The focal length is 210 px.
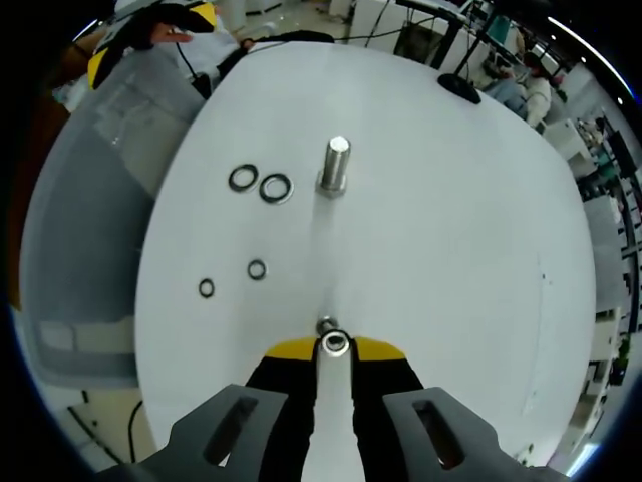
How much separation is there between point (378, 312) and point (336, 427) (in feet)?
0.418

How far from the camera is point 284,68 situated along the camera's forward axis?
0.886 feet

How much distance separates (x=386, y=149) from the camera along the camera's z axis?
9.22 inches

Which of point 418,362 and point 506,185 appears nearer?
point 418,362

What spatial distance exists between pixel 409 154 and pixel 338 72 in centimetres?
20.3

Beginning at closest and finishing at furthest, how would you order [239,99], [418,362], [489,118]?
1. [418,362]
2. [239,99]
3. [489,118]

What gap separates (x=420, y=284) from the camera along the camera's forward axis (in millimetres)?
196

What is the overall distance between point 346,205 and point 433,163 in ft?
0.457

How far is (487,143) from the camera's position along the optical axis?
272 millimetres

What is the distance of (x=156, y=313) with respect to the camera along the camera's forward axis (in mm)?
161

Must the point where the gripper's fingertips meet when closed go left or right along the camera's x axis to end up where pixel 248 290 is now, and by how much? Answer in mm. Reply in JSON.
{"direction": "left", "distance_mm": 76}

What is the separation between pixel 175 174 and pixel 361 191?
0.227m

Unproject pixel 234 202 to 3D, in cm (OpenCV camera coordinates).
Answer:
(-9.6, -4.4, 19.9)

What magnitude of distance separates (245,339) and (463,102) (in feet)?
1.767

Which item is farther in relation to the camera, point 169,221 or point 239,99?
point 239,99

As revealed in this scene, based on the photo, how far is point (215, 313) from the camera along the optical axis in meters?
0.171

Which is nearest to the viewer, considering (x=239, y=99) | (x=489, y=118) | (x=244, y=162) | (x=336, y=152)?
(x=336, y=152)

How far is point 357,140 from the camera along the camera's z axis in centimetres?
23.4

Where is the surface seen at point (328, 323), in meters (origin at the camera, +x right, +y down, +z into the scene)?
(0.000, 0.069, 0.179)

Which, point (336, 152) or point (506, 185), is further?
point (506, 185)

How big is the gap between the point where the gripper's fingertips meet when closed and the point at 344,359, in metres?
0.063

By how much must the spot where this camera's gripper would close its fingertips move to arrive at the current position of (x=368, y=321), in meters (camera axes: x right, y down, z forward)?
(0.033, 0.008, 0.057)

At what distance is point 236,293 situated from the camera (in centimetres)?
17.8

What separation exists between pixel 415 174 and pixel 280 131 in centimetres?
17.1

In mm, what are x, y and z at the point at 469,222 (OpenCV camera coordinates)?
(176, -29, 222)

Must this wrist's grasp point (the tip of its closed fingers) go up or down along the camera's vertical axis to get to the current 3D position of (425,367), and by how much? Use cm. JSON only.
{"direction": "down", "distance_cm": 6.2}

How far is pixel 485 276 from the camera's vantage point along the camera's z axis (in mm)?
206
